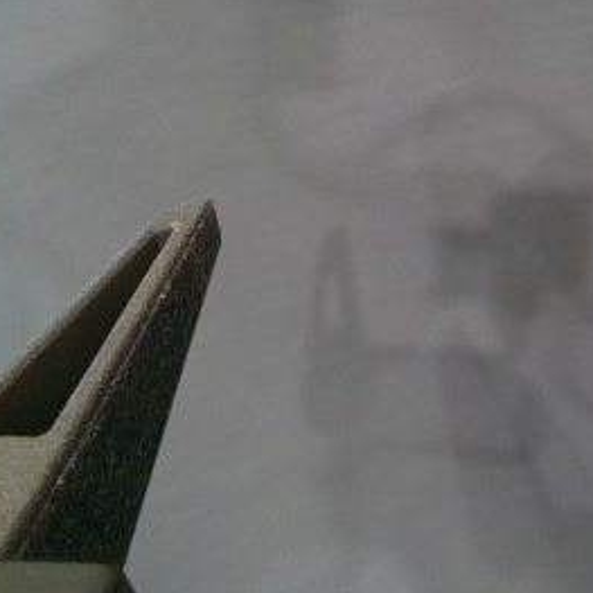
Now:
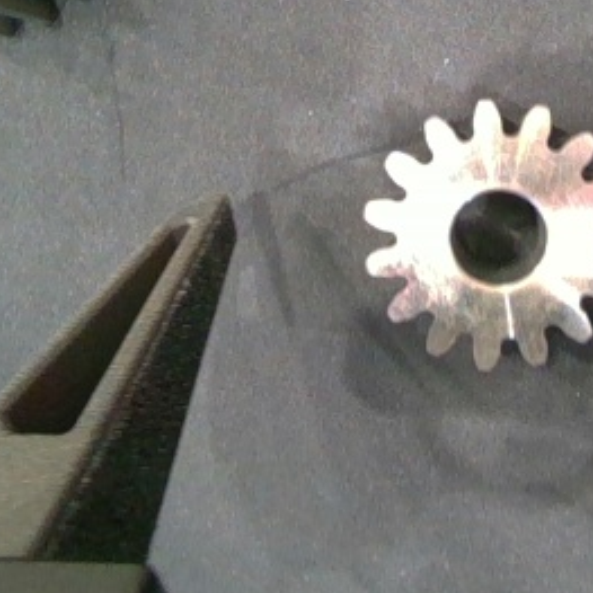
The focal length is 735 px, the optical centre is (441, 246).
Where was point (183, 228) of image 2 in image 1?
on the gripper
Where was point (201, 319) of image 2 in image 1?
on the gripper
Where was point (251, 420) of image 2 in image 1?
out of view
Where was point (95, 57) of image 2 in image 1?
out of view
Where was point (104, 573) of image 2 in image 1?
on the gripper
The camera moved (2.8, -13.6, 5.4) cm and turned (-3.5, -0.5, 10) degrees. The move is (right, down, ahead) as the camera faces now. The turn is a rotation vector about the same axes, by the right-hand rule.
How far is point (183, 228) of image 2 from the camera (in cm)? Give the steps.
Match in image 1: it moves with the camera, so can't triangulate
Depth ≈ 11.1 cm
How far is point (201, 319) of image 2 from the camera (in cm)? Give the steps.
Match in image 1: it moves with the camera, so can't triangulate
Depth ≈ 10.9 cm
